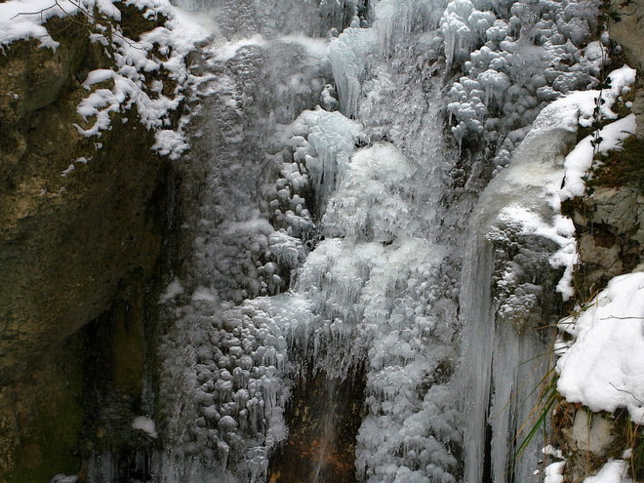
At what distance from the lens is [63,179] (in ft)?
15.1

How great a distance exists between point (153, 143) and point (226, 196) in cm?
64

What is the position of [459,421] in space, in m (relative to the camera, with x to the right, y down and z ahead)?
(0.82, 1.08, 4.54)

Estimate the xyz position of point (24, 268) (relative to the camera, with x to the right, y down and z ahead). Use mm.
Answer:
(-1837, 171, 4725)

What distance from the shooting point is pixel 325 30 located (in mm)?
5618

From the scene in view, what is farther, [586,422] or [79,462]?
[79,462]

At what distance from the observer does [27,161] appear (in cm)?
451

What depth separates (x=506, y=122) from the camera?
471 cm

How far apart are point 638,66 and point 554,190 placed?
4.75 ft

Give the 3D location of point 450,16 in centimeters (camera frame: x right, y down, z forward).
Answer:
(81, -142, 493)

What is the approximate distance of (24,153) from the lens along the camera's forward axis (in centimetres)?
449

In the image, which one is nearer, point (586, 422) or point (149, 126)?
point (586, 422)

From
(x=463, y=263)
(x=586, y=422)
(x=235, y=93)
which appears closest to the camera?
(x=586, y=422)

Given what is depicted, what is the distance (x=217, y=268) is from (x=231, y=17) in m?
1.89

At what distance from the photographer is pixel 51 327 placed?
5.03 metres

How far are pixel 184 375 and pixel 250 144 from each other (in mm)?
1731

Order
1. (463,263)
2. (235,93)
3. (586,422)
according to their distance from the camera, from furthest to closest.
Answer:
(235,93) > (463,263) > (586,422)

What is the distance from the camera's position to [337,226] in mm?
5120

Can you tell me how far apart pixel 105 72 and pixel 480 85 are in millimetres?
2327

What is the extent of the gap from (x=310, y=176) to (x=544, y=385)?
3086 millimetres

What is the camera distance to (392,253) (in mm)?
4889

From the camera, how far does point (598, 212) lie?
288cm
